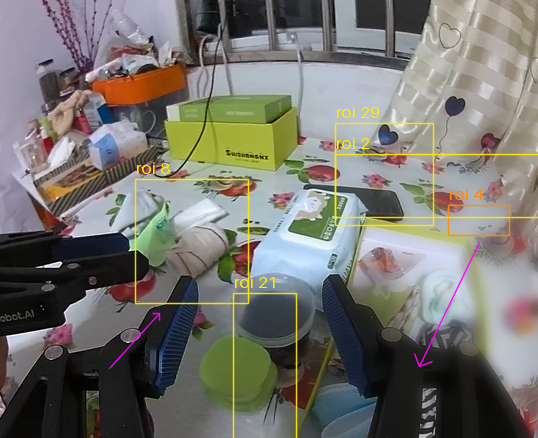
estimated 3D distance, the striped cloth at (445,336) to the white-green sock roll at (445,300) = 3.3 centimeters
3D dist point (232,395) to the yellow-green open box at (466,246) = 30.4 centimeters
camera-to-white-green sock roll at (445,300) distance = 20.3 centimeters
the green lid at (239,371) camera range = 16.1 centimeters
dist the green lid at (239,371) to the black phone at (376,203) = 31.6 centimeters
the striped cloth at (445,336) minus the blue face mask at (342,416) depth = 4.2 centimeters
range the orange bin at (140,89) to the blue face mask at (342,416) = 70.7 centimeters
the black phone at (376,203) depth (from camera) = 39.1 centimeters
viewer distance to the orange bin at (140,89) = 56.1 centimeters
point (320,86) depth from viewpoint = 53.8 centimeters
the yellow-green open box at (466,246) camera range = 27.6 centimeters
